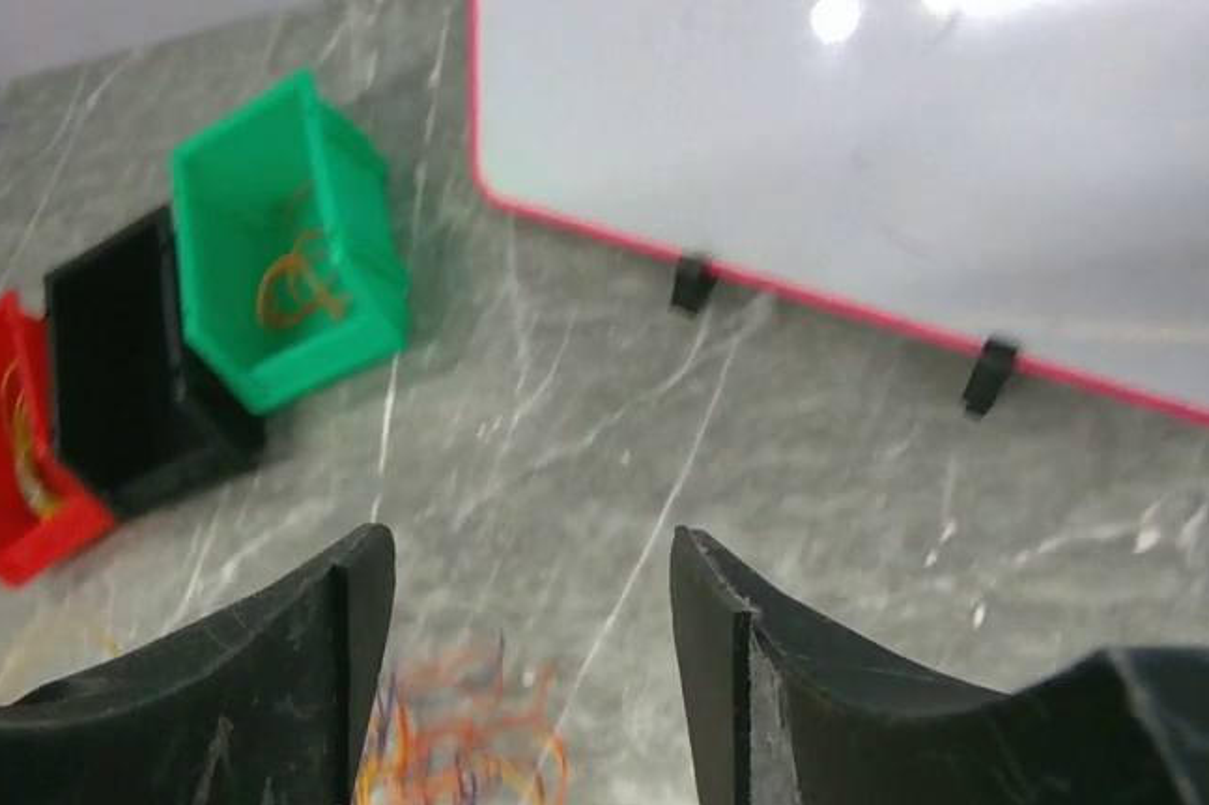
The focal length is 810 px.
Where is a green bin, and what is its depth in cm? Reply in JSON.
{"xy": [281, 172], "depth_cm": 56.4}
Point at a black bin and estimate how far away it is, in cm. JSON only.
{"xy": [159, 434], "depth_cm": 59.1}
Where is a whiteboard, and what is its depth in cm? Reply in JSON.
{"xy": [1034, 172], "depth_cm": 31.5}
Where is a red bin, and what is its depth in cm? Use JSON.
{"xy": [15, 514], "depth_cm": 60.9}
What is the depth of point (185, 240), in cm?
51.2
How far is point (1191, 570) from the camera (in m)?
0.338
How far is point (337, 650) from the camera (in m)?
0.113
